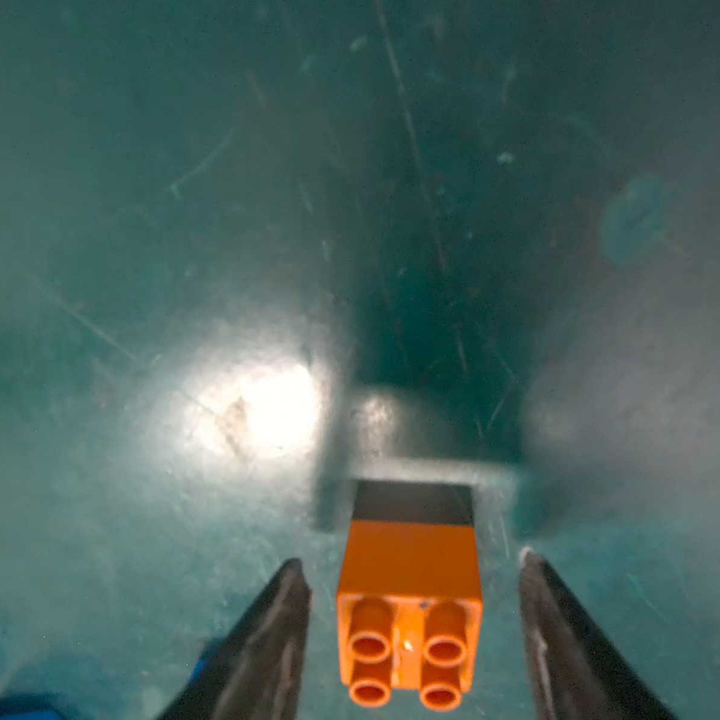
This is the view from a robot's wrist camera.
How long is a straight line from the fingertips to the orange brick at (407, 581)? 0.008 meters
